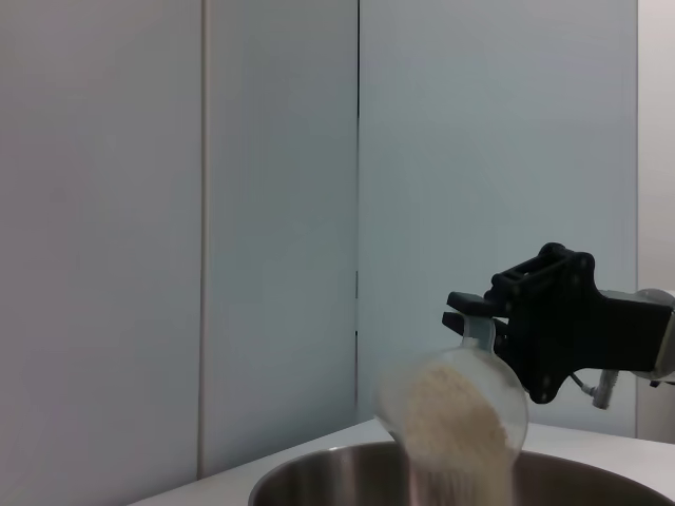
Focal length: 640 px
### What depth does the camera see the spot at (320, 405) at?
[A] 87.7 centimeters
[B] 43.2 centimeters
A

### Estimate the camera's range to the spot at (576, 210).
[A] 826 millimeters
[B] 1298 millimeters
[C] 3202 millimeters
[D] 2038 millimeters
A

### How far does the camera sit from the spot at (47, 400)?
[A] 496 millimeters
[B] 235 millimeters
A

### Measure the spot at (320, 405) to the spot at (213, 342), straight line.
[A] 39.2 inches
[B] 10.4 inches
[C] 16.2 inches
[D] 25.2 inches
B

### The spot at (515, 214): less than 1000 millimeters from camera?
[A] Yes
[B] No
A

